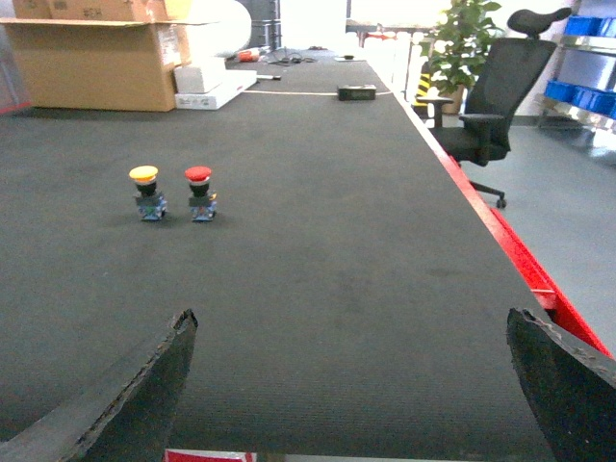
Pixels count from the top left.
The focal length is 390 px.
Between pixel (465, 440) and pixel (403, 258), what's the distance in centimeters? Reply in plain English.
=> Best guess: 23.7cm.
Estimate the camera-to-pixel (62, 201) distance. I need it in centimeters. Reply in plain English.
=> About 65.8cm.
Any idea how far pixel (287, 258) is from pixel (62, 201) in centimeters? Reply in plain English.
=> It comes to 42.9cm.
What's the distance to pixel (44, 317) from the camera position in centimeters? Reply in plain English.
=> Pixel (44, 317) sits about 41.8cm away.
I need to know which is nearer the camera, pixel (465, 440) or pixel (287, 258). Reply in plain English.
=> That would be pixel (465, 440).
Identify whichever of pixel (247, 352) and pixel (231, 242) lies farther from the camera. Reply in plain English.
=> Pixel (231, 242) is the farther one.
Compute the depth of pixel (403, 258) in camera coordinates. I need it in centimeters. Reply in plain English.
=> Estimated at 52.2cm.
